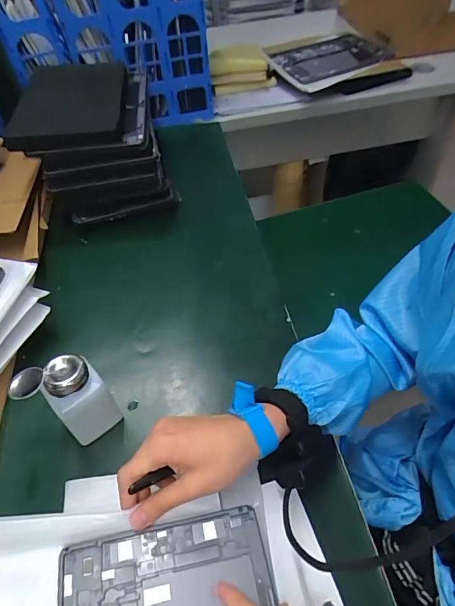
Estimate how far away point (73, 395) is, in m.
0.383
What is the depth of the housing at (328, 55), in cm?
93.9
